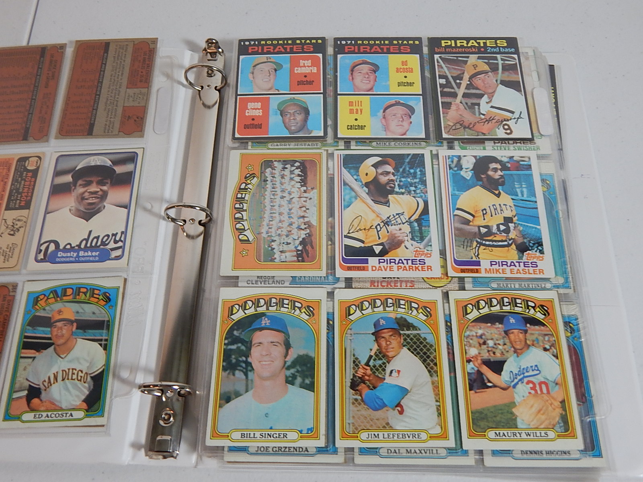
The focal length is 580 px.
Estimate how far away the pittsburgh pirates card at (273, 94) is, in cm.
40.7
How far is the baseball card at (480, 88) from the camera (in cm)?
40.3
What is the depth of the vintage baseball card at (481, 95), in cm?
40.3
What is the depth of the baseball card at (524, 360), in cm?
32.3
